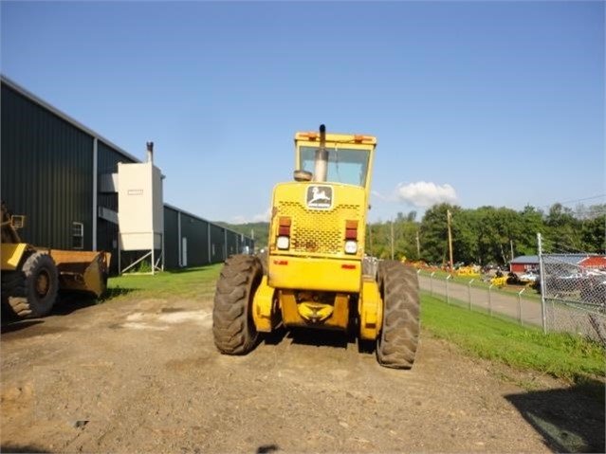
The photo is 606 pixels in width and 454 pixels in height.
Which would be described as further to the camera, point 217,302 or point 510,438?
point 217,302

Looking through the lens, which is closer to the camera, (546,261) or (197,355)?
(197,355)

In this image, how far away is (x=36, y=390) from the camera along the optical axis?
16.3ft

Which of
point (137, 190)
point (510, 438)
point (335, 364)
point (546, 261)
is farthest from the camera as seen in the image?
point (137, 190)

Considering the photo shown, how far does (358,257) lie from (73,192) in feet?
58.2

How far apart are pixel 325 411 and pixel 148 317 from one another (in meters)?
6.55

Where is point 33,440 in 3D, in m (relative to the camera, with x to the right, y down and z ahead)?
(-2.21, 1.75, 3.80)

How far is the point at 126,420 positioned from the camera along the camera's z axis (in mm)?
4250

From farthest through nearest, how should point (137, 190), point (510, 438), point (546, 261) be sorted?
point (137, 190), point (546, 261), point (510, 438)

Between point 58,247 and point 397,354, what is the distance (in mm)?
16487

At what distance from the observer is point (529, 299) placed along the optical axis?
25.3 m

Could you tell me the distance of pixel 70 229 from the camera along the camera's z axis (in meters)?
19.6

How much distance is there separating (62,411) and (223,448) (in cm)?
174

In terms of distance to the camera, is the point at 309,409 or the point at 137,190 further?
the point at 137,190

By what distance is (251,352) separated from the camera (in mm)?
6945

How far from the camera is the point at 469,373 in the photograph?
6.24 metres

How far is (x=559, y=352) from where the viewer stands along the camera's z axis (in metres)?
8.41

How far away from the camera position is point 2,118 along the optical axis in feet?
49.3

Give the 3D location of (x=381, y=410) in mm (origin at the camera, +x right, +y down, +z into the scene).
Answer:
(812, 1899, 4773)

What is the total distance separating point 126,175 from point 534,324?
19.4m

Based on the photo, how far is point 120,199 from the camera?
931 inches

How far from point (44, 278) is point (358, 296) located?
7.52 m

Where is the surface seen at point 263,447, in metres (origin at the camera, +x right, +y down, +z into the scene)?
(-0.33, 1.84, 3.85)
